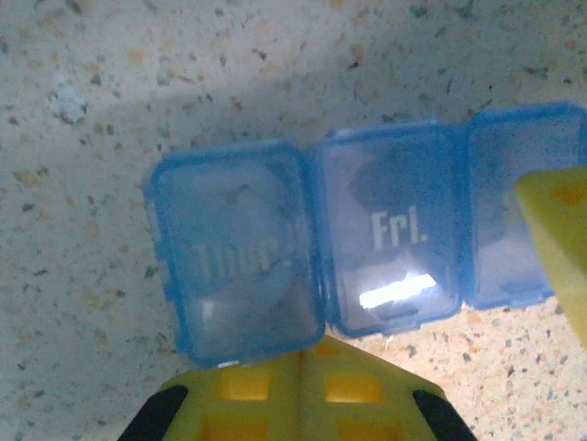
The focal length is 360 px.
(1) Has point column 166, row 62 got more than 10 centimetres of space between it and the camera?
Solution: No
